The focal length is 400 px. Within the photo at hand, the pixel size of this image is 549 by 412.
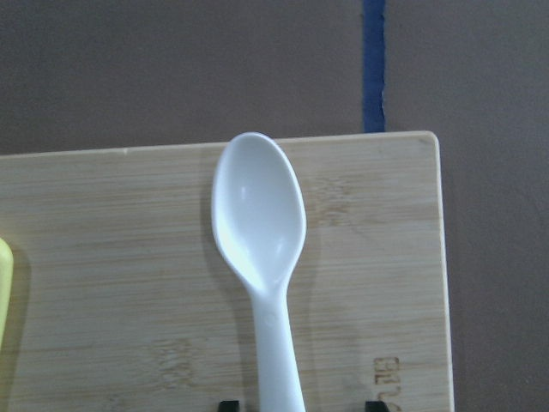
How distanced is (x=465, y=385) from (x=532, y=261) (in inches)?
2.35

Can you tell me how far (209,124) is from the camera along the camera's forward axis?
0.540 ft

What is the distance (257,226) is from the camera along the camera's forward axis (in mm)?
142

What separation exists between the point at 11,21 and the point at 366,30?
0.480 ft

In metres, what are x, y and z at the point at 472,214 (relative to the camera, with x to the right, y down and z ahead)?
(0.083, 0.002, 0.168)

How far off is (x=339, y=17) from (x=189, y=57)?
0.213 feet

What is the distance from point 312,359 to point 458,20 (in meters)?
0.152

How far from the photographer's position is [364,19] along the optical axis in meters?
0.167

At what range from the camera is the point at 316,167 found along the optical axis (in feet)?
0.494

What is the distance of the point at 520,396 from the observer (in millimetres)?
168

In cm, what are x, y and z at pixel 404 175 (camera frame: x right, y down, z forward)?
(4.9, -1.2, 15.1)

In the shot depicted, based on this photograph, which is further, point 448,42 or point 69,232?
point 448,42

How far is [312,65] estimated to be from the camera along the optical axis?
0.166 meters

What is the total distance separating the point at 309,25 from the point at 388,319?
0.403ft

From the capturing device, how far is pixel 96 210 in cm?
14.8

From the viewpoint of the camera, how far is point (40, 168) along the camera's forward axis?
5.81 inches

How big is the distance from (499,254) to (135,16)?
181mm

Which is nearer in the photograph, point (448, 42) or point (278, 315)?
point (278, 315)

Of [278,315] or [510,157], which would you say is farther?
[510,157]

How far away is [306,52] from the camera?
0.166m

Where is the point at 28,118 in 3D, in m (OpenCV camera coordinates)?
(-0.100, -0.037, 0.162)
